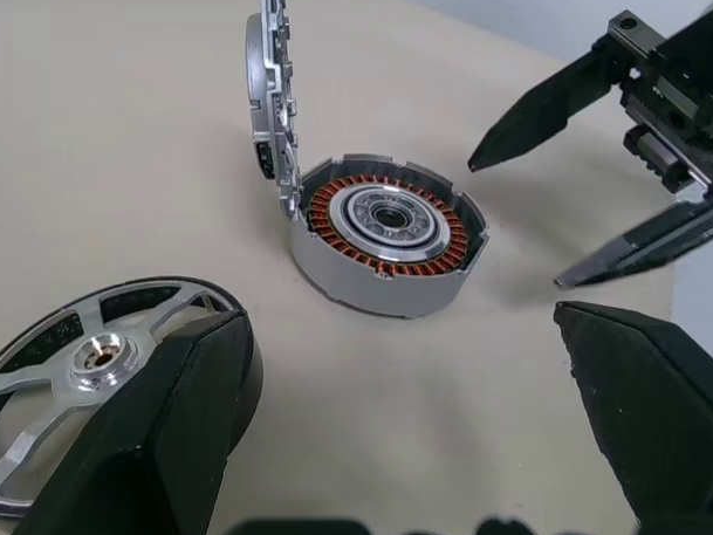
Which is nearer to the camera, would you say: the rotor at (87, 364) or the spot at pixel (691, 138)?
Answer:
The rotor at (87, 364).
How far from the camera would you say the spot at pixel (296, 330) is?
Answer:
6.6in.
What is the distance between the camera and the spot at pixel (227, 200)?
Answer:
8.0in.
I'd like to know which is nearer the camera: the spot at pixel (259, 385) or the spot at pixel (635, 105).
Answer:
The spot at pixel (259, 385).
How far away does the spot at pixel (303, 313) sit from the point where this was shot?
Answer:
6.9in.
Tell me the distance between the camera and the spot at pixel (615, 364).
Answer:
3.2in.
